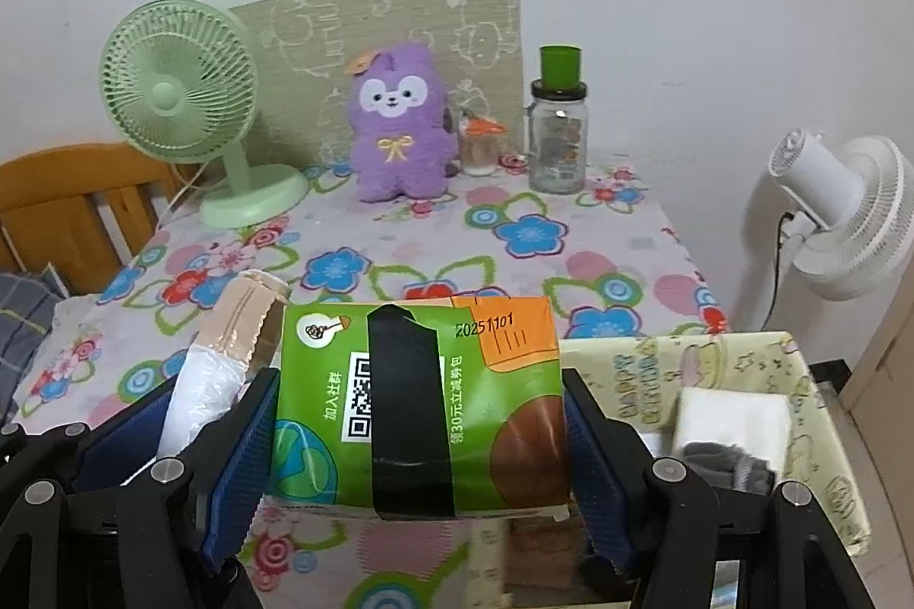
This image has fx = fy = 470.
Toward which side of the frame must the green fan be moved to get to the purple plush toy? Choose left or right.
A) left B) right
B

Is the gripper opening of 2 in too narrow to fit around the purple plush toy?
A) Yes B) No
A

